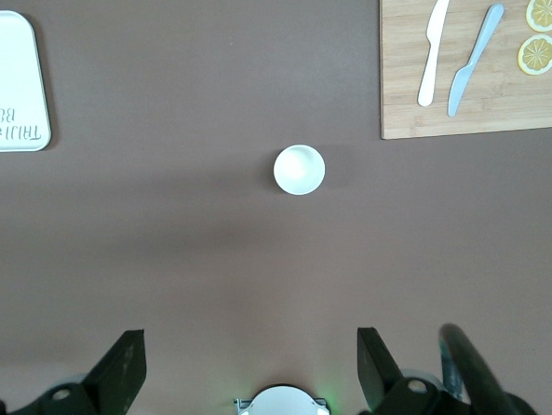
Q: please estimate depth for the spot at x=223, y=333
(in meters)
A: Looks like 0.707 m.
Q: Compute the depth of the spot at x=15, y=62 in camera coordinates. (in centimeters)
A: Somewhere near 58.3 cm.
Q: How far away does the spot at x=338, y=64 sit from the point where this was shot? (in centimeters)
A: Roughly 58.1 cm from the viewpoint.
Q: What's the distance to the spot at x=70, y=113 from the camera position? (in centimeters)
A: About 60.7 cm.
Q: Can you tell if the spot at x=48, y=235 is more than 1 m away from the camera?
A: no
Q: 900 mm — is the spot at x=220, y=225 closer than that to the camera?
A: yes
